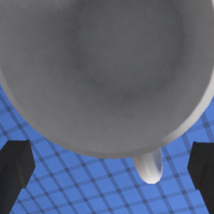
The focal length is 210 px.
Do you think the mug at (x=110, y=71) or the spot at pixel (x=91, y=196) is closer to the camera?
The mug at (x=110, y=71).
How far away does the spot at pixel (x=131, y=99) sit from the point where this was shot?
147 millimeters.
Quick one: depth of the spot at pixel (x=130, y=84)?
158 millimeters.
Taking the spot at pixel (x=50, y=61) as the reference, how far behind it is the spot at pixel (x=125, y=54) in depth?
32 millimeters.
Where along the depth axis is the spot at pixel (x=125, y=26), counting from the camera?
144 millimeters.
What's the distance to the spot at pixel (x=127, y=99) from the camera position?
149 millimeters.
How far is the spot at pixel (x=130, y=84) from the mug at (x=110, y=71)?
19 millimeters.
